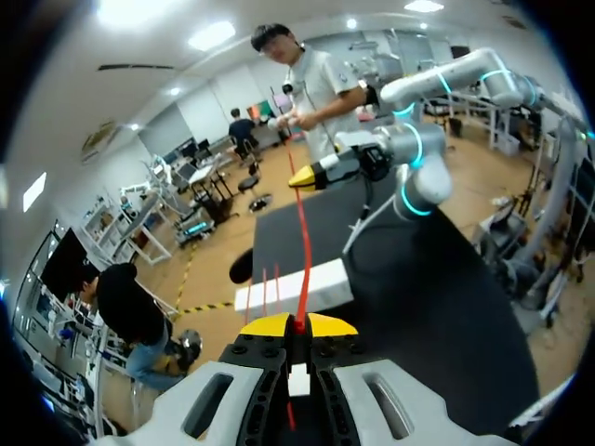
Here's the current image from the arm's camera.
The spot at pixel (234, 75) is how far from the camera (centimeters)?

337.2 centimeters

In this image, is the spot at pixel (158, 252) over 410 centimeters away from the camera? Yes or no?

No

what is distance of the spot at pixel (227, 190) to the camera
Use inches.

131.9 inches

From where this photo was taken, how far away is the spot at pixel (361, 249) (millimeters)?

577 millimeters

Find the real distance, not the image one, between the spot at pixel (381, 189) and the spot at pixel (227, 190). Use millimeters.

3140 millimeters

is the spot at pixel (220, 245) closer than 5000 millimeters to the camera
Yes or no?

Yes

